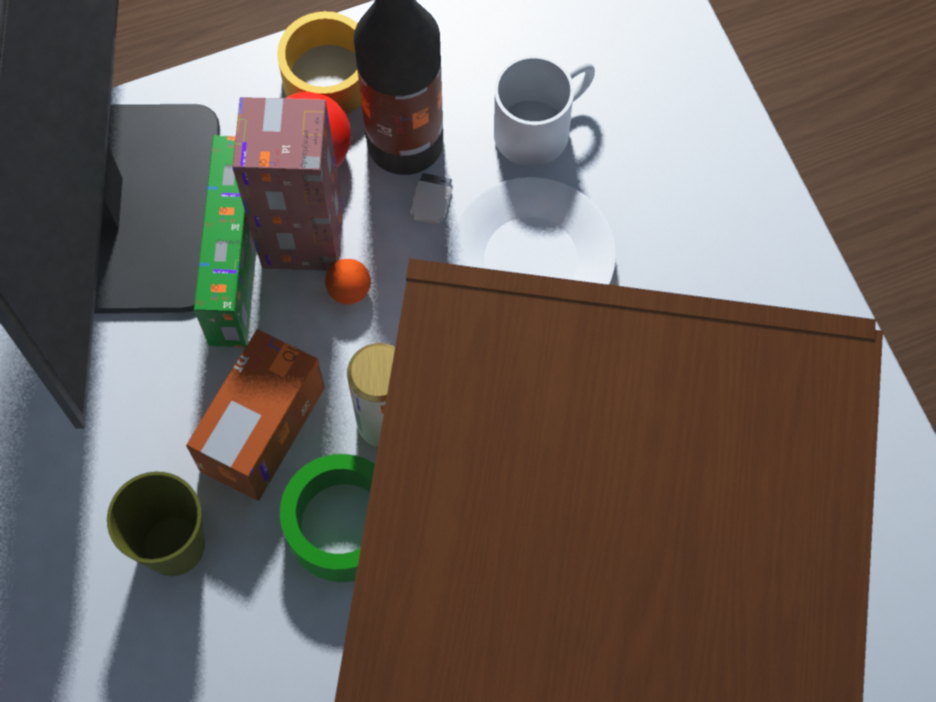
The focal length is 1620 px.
the ball at (347, 281) camera distance (feet): 4.9
camera depth of the plate at (534, 232) (feet): 5.1
the monitor at (83, 178) depth (from camera) (feet): 4.4
